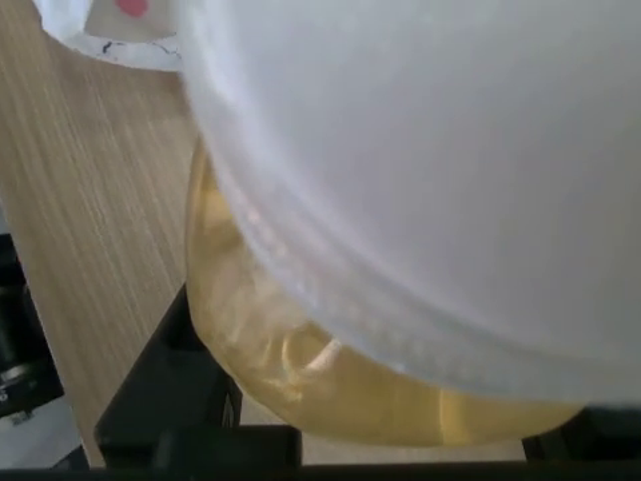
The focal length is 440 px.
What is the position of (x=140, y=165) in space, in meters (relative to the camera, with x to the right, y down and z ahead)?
(-0.138, -0.058, 0.334)

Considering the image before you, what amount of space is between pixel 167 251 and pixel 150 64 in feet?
0.447

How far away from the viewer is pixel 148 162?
1.100 ft

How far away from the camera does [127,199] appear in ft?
1.067

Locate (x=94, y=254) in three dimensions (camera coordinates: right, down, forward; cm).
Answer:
(-16.1, 1.0, 31.1)

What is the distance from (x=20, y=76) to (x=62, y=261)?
15.0cm

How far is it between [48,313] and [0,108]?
159 millimetres

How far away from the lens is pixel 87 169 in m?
0.325

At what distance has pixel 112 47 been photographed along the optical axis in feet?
0.992

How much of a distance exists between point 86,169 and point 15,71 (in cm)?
9.6

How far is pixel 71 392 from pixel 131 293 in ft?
0.239

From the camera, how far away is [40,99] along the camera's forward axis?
330 millimetres

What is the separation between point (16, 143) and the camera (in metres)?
0.318

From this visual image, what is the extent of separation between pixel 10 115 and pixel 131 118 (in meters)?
0.084

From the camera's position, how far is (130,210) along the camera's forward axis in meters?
0.324

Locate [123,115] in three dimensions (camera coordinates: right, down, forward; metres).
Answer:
(-0.154, -0.098, 0.340)

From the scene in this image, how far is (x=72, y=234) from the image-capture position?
0.311 m

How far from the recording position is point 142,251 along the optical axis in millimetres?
318
